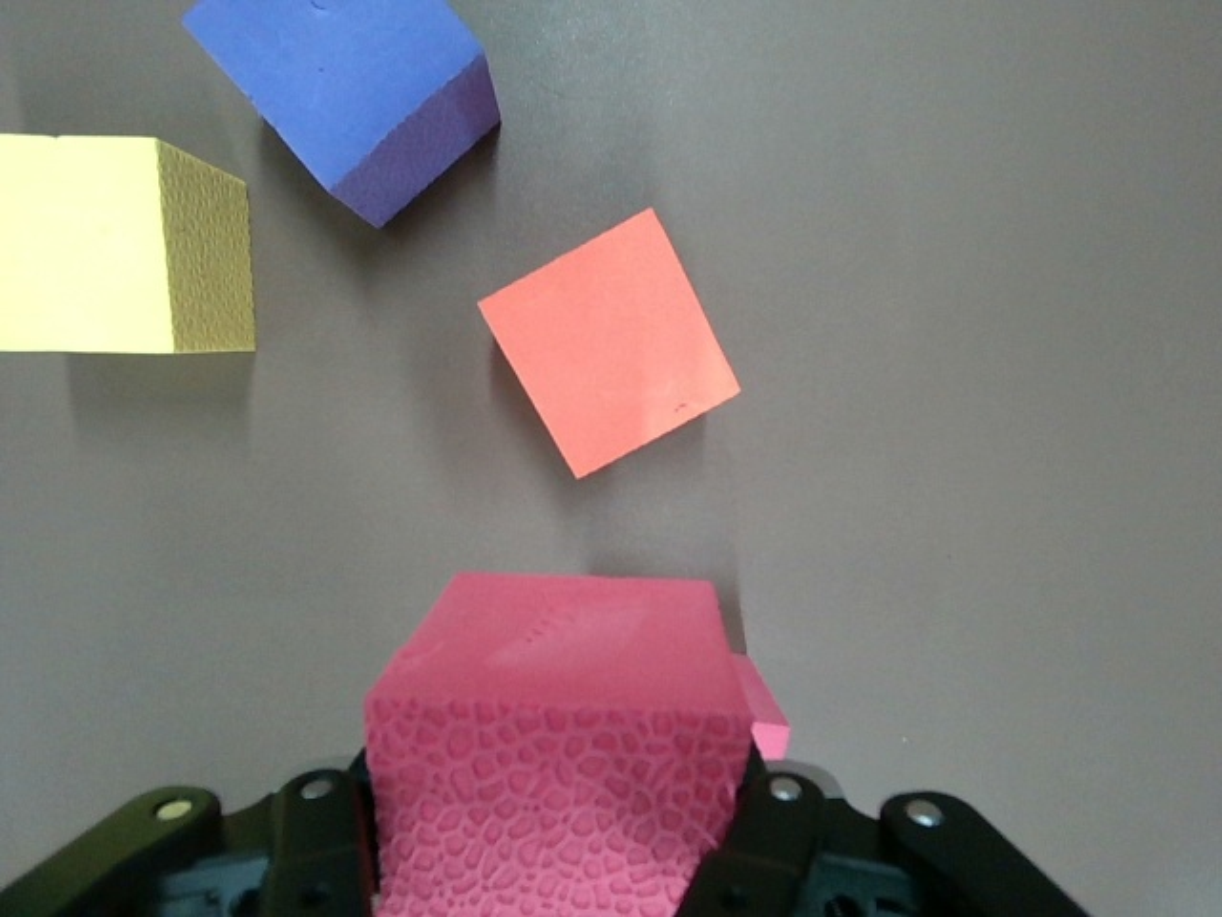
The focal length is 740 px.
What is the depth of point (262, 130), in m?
0.26
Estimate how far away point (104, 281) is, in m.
0.21
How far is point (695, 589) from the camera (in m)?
0.17
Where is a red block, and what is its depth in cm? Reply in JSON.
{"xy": [554, 669], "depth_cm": 12.2}
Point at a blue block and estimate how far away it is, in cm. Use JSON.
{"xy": [354, 86], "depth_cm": 20.9}
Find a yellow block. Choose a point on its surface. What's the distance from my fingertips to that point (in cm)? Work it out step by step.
Where the fingertips would meet: at (570, 746), depth ~ 16.4 cm
Yellow block: at (115, 245), depth ~ 21.0 cm
Ahead = object depth - fingertip depth = 21.0 - 16.4 = 4.6 cm
Right of the fingertips ~ -13.4 cm
Down from the fingertips ~ -12.6 cm
Total distance = sqrt(ahead**2 + right**2 + down**2) = sqrt(4.6**2 + (-13.4)**2 + (-12.6)**2) = 19.0 cm
